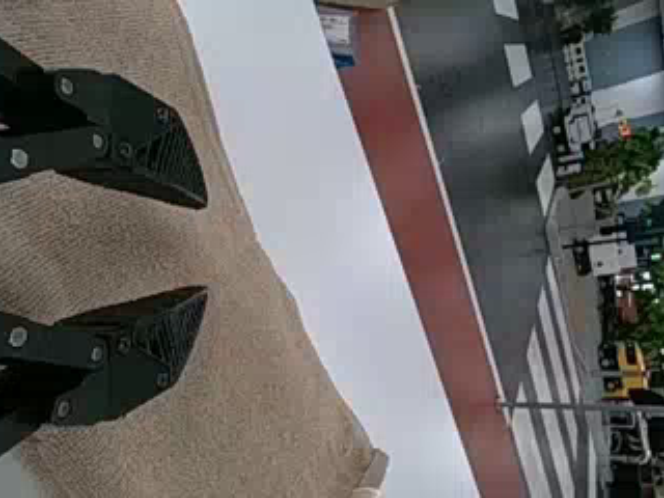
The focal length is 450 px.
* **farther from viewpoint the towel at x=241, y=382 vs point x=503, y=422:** Point x=503, y=422
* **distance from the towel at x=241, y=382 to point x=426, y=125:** 294 centimetres
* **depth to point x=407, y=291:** 51 centimetres
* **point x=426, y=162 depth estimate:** 289 centimetres
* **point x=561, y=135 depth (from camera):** 847 centimetres
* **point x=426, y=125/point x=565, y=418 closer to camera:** Point x=426, y=125
